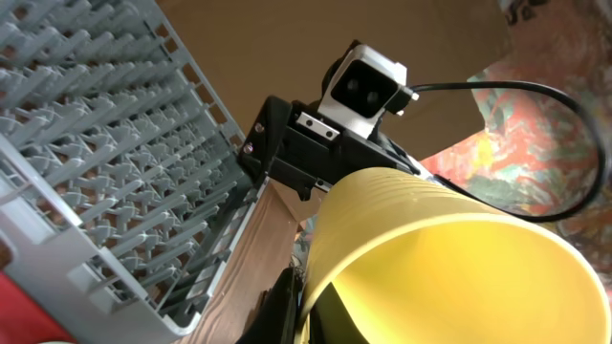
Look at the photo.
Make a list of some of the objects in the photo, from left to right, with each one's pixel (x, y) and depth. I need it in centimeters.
gray dish rack: [126, 201], 46.6 cm
cardboard box: [250, 52], 84.3 cm

